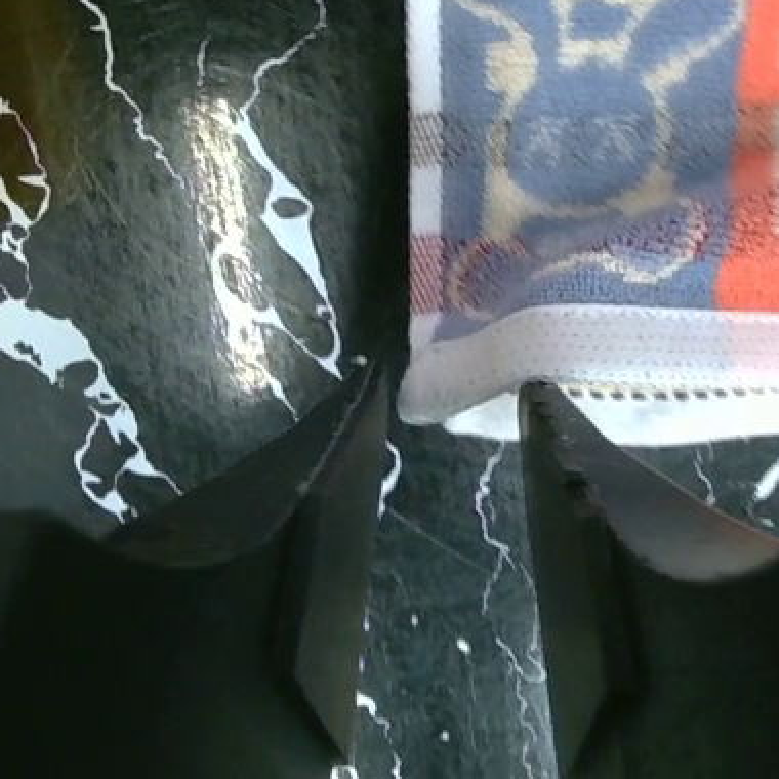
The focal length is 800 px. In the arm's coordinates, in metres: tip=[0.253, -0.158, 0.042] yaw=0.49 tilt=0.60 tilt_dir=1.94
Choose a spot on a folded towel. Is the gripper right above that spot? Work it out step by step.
Folded towel: at (726, 105)
Going straight down, the gripper lands at: (448, 376)
Gap right in the image ≈ 0.056 m
Gap up in the image ≈ 0.053 m
Image right, in the arm's axes = (cos(yaw), sin(yaw)) = (cos(0.49), sin(0.49)) = (0.882, 0.471)
Image up, in the arm's axes = (-sin(yaw), cos(yaw)) = (-0.471, 0.882)
Move = gap right × image right + gap up × image up = 0.056 × (0.882, 0.471) + 0.053 × (-0.471, 0.882) = (0.024, 0.073) m
Goal = tip + move = (0.253, -0.158) + (0.024, 0.073) = (0.277, -0.085) m
Length of the move = √(0.024² + 0.073²) = 0.077 m
Lined up (within 0.02 m)? 0.077 ≥ 0.02, so no
